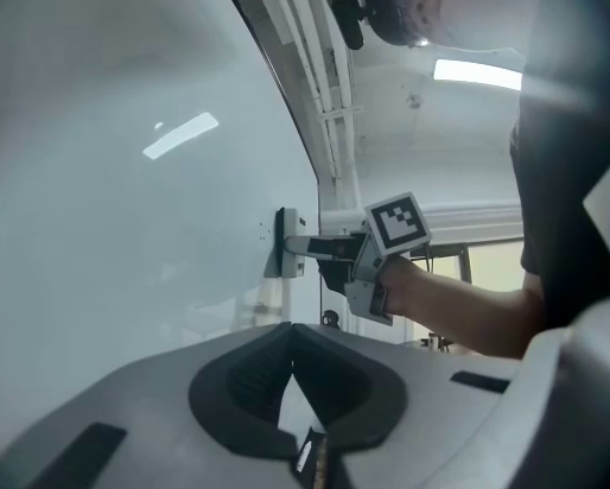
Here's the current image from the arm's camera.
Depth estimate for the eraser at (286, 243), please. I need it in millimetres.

267 mm.

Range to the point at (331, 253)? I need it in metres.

0.240 m.

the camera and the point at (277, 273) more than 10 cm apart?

Yep.

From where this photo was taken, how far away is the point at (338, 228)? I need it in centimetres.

202.8 cm.

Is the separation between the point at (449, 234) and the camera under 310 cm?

Yep.

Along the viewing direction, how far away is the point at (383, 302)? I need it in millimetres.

224 mm.

